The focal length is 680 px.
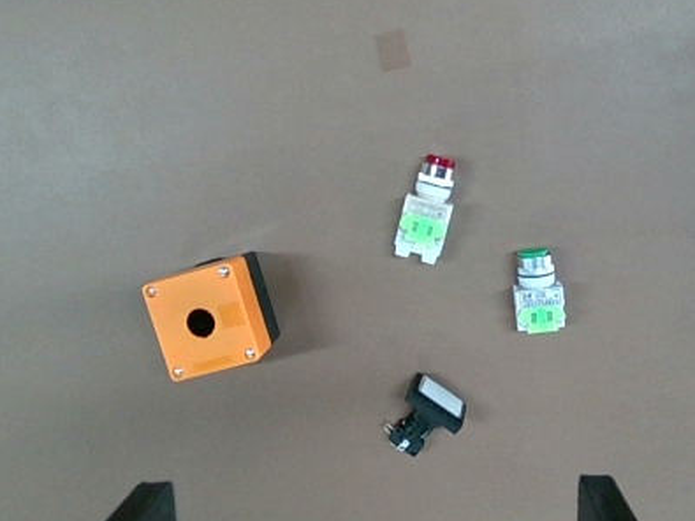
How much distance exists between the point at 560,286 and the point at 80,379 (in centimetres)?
41.1

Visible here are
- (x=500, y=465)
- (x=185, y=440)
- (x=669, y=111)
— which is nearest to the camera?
(x=669, y=111)

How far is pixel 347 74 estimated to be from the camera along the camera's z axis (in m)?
0.533

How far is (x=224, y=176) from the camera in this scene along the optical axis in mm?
562

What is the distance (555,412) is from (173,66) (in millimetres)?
418

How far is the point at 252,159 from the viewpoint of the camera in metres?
0.556

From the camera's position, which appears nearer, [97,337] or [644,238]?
[644,238]

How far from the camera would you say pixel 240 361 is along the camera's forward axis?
0.520 meters

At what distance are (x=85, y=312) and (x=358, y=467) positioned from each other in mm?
264

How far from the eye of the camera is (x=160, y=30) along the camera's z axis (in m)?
0.549

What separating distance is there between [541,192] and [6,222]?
44.1cm

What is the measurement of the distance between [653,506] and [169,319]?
423 mm

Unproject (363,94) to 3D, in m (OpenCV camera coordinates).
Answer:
(0.013, -0.131, 0.534)

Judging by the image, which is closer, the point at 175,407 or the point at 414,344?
the point at 414,344

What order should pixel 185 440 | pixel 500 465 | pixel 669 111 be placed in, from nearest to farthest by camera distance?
pixel 669 111 < pixel 500 465 < pixel 185 440

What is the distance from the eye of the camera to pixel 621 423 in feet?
1.797

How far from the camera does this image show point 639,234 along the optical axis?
519 mm

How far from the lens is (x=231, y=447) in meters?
0.603

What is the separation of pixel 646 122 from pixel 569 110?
0.200 feet

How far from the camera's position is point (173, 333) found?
524 mm

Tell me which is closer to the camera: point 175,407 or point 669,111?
point 669,111

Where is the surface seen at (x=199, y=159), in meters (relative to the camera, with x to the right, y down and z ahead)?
(-0.118, -0.082, 0.563)

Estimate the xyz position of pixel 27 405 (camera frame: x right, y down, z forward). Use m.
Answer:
(-0.274, 0.125, 0.624)
